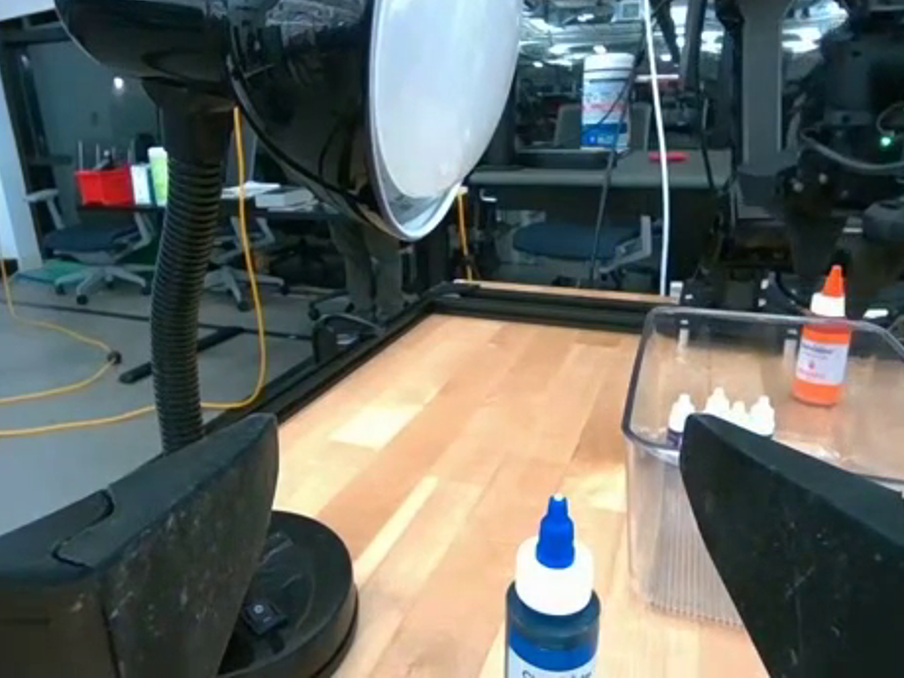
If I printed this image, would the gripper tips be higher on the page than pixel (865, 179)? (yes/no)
No
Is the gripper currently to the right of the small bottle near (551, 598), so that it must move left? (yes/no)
No
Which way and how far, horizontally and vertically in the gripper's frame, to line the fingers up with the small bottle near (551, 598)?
Right by 0.031 metres, then down by 0.103 metres
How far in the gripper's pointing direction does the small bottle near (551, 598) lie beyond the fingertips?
0.075 metres
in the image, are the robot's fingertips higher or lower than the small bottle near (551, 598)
Higher
